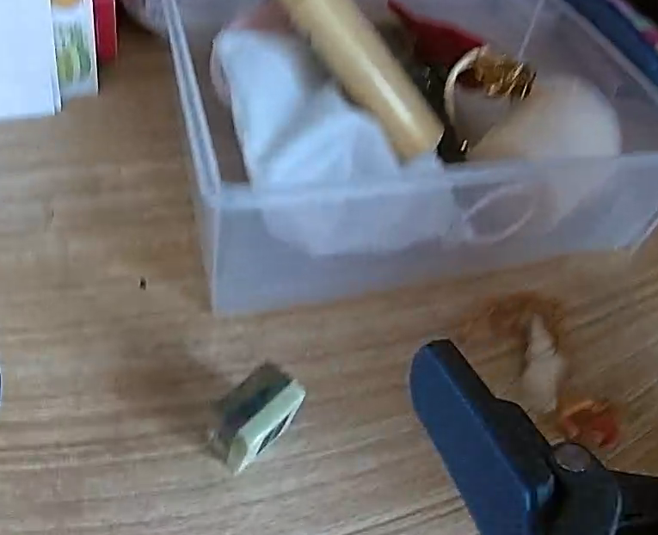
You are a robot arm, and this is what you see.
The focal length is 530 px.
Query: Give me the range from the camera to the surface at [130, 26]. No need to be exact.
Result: 305 millimetres.
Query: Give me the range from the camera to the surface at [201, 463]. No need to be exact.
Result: 165 millimetres.
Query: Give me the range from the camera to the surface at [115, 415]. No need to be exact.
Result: 166 millimetres.
